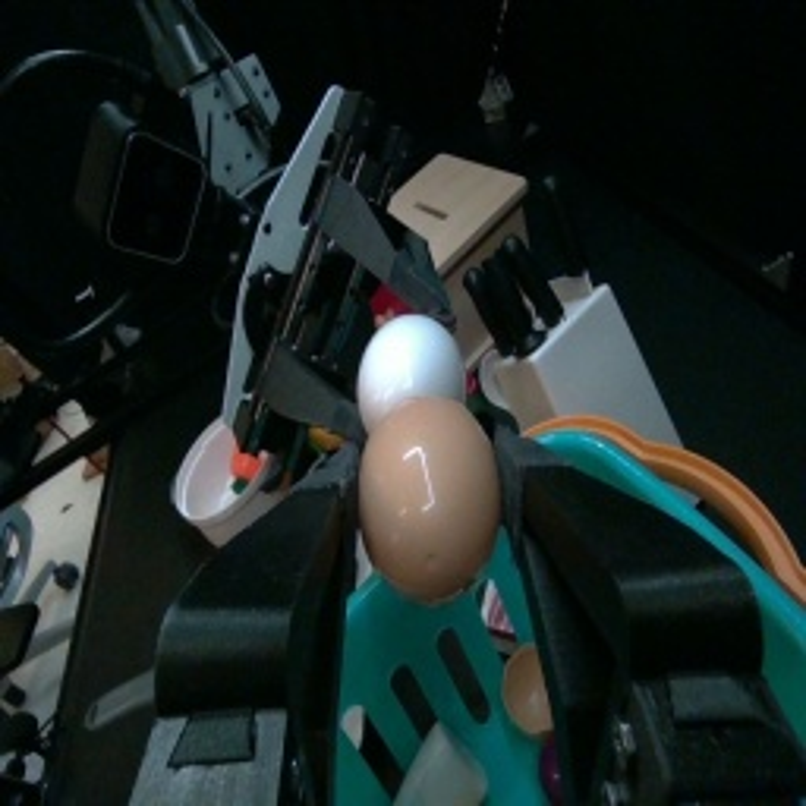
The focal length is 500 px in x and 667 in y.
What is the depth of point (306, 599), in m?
0.09
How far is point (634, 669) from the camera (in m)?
0.07
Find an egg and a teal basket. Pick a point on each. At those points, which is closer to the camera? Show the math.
Egg: at (429, 492), depth ≈ 11.5 cm
Teal basket: at (391, 643), depth ≈ 28.7 cm
Comparison: 11.5 < 28.7
Answer: egg
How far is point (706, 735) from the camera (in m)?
0.07
